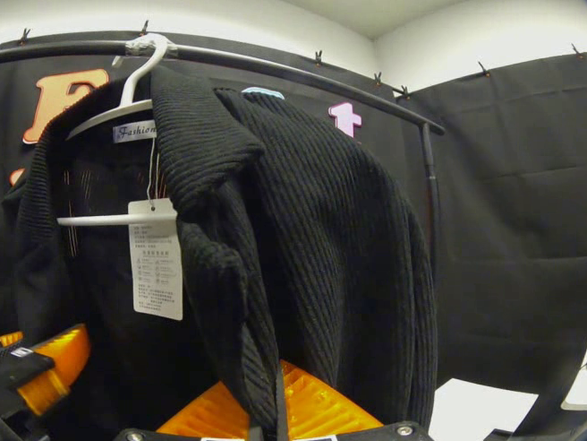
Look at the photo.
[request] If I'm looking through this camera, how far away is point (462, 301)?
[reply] 106.8 cm.
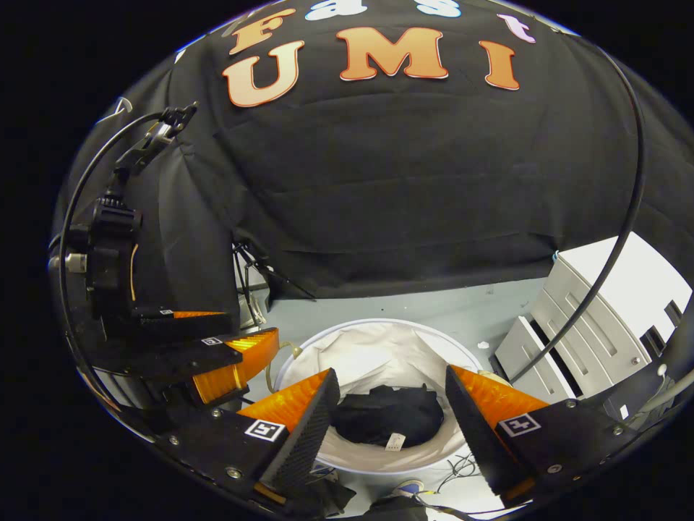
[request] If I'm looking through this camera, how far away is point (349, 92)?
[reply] 53.5 cm.
